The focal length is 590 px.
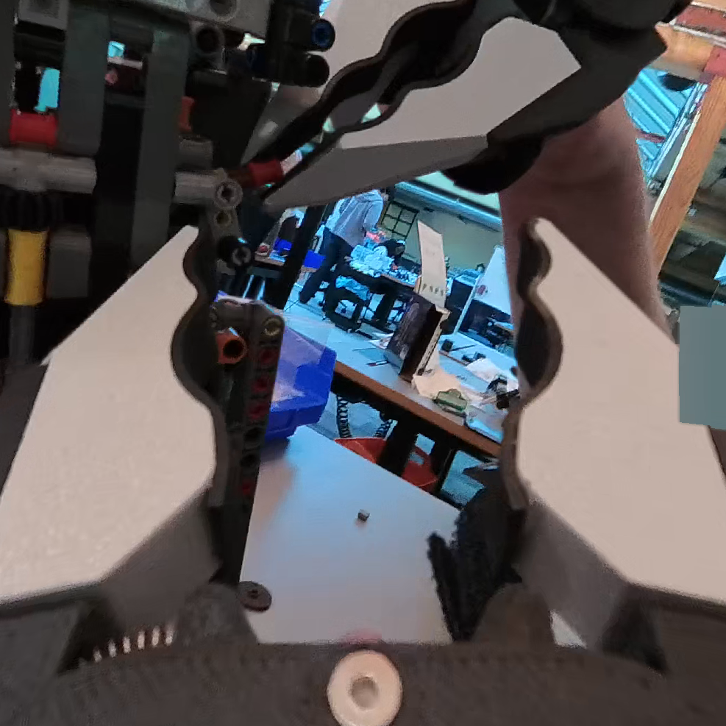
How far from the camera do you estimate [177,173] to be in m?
0.128

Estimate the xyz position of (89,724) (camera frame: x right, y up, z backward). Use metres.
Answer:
(-0.022, -0.028, -0.052)

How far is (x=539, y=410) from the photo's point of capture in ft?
0.269

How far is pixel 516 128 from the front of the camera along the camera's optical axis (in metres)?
0.160

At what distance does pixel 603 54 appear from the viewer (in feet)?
0.551

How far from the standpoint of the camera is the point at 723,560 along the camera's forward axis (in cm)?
6.6

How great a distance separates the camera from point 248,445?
0.547ft

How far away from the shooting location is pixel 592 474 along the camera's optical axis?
75 millimetres

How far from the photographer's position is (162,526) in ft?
0.228

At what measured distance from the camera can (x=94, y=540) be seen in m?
0.069
